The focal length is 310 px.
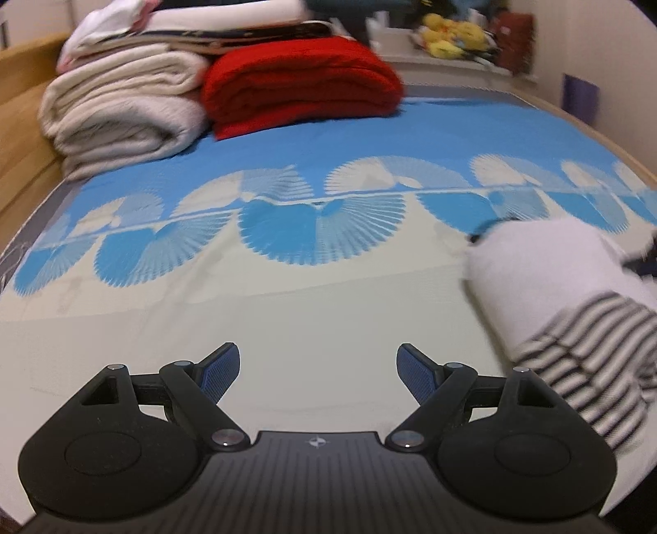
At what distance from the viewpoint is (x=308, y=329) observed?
1.047 feet

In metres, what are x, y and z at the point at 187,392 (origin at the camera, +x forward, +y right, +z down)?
(0.076, -0.038, 0.033)

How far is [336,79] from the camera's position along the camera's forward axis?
714mm

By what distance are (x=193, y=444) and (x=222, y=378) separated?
0.059 meters

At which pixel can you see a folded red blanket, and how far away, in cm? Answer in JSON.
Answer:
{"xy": [299, 86], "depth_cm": 71.6}

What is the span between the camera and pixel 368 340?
0.301m

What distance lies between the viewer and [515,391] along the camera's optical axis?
72 millimetres

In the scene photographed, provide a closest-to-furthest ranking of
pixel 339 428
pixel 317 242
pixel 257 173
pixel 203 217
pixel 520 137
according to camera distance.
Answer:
pixel 339 428 < pixel 317 242 < pixel 203 217 < pixel 257 173 < pixel 520 137

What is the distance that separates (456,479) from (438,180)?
570mm

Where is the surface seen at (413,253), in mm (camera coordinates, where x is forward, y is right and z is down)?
(388, 121, -28)

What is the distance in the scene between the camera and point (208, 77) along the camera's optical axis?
69.0 cm

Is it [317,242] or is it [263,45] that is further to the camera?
[263,45]

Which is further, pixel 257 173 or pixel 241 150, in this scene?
pixel 241 150

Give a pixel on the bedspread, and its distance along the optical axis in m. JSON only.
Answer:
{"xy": [287, 321], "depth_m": 0.329}

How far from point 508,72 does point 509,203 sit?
48.79 inches

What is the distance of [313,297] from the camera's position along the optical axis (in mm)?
348

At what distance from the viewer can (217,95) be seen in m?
0.692

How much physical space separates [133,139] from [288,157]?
51.6 cm

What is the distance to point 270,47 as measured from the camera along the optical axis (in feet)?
2.185
